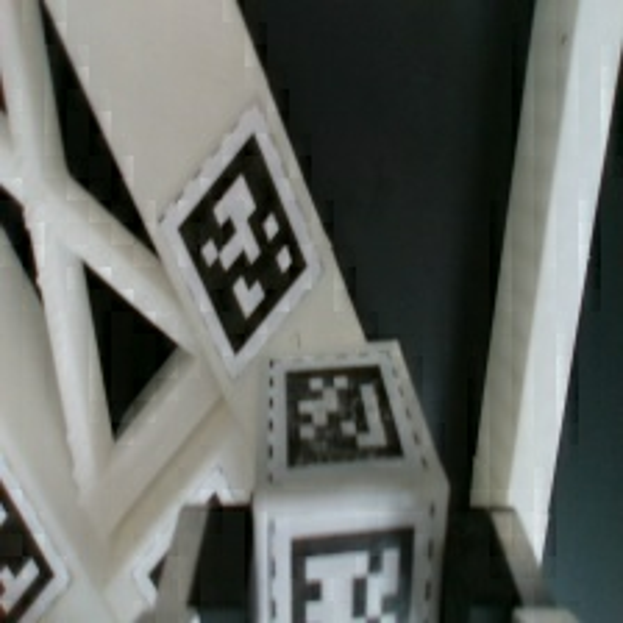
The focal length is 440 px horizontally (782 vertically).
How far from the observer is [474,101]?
19.6cm

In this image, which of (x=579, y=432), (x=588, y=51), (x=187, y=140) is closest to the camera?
(x=187, y=140)

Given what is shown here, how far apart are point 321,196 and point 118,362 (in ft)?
0.330

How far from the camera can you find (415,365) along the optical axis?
0.701 ft

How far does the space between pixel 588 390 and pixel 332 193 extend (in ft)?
0.473

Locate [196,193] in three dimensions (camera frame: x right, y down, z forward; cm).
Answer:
(-3.0, -1.6, 10.9)

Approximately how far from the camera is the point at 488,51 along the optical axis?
194 millimetres

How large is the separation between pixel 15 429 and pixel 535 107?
0.198 m

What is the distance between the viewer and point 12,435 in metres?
0.110

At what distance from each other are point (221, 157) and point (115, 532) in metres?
0.067

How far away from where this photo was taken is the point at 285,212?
11.0 cm

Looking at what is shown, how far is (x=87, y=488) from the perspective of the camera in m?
0.122

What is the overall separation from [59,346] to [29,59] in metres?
0.043

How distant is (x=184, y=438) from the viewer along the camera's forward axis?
12.3cm

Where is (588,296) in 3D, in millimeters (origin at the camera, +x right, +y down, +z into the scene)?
(133, -3, 216)

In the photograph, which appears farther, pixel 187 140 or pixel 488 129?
pixel 488 129

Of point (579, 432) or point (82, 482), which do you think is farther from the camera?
point (579, 432)

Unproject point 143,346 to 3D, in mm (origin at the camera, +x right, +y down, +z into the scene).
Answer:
(-78, 10, 198)

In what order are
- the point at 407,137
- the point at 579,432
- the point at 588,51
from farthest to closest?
the point at 579,432 → the point at 407,137 → the point at 588,51

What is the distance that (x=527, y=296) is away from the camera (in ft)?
0.618

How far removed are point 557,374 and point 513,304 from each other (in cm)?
2.4

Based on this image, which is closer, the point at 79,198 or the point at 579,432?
the point at 79,198

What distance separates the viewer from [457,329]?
21.2 centimetres
